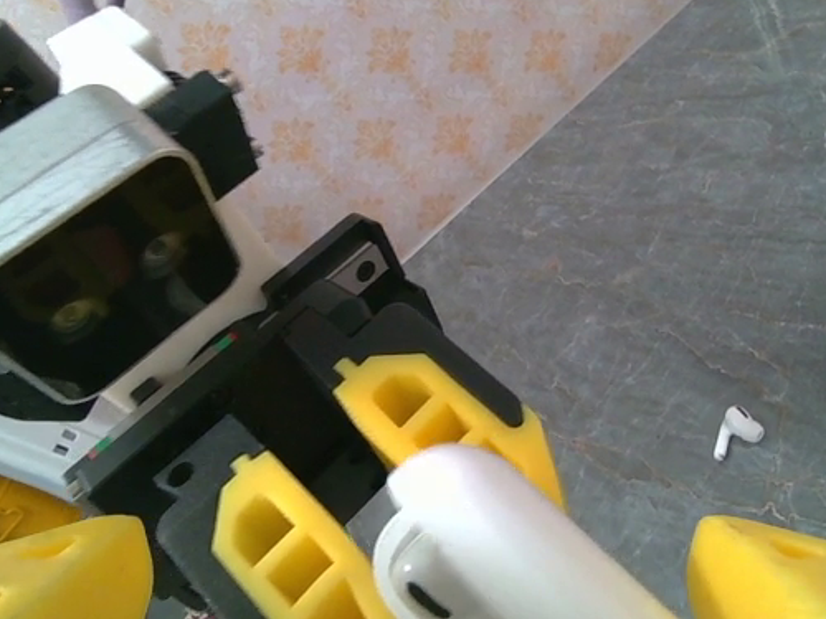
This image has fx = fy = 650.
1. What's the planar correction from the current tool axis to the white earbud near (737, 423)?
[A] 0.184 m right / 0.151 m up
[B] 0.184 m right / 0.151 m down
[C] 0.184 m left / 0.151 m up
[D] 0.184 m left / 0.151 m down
B
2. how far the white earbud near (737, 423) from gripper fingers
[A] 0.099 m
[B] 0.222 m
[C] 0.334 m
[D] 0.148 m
C
